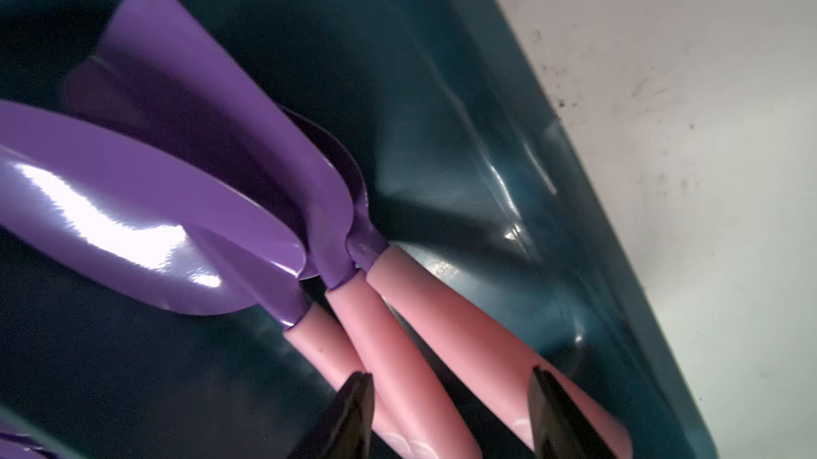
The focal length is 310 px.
To be in line with the dark blue storage box at (482,149), the fingertips should slide 0.012 m to the right.
The remaining forward travel before the fingers are even with the dark blue storage box at (482,149) is 0.054 m.
To aim directly at the dark blue storage box at (482,149), the end effector must shift, in its own camera frame, up.
